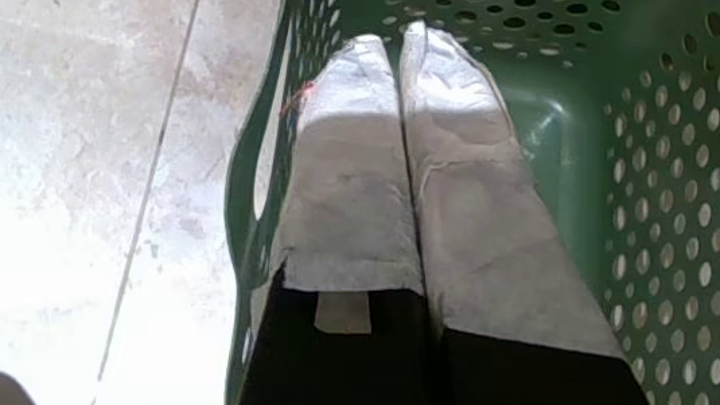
Range to pixel (615, 76)? I need it in m. Round it. Digits only.
=> 0.66
Depth of pixel (16, 354) from the viewer? I need it in m. Round it. Digits only.
=> 0.63
Compute the depth of pixel (182, 92) in camera coordinates. I need it in m. Round it. Digits only.
=> 0.68
